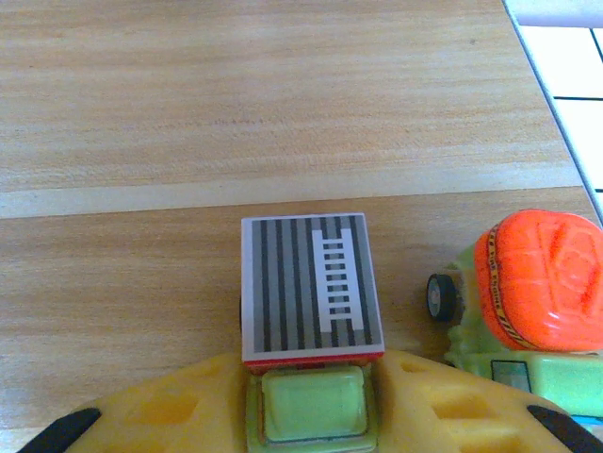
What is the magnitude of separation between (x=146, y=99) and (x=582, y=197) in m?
0.16

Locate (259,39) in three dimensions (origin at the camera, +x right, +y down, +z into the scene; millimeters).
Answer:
(-17, -79, 152)

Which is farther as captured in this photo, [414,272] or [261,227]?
[414,272]

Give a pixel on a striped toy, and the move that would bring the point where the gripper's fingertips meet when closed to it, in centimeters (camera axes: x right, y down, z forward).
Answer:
(311, 289), offset (0.0, -2.4, -2.5)

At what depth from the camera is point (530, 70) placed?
0.15m

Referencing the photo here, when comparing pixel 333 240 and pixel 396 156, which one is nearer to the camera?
pixel 333 240

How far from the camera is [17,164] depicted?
12.7cm

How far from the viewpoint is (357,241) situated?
0.07 metres

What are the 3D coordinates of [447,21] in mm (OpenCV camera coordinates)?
(62, -89, 158)

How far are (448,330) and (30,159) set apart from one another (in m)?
0.15

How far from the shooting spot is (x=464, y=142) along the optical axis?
5.18 inches

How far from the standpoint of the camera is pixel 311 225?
0.249ft

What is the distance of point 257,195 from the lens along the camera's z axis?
12.3cm

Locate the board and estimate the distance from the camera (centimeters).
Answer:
(236,113), 13.6 centimeters

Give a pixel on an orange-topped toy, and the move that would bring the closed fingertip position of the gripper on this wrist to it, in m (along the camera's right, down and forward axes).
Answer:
[542, 278], offset (0.046, -0.025, -0.020)

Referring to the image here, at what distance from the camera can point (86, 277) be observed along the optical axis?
11.1 centimetres

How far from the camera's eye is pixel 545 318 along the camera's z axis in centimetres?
7.1

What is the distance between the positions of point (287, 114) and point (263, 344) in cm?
9.5

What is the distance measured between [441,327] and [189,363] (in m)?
0.07

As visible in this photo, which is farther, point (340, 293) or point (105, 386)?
point (105, 386)
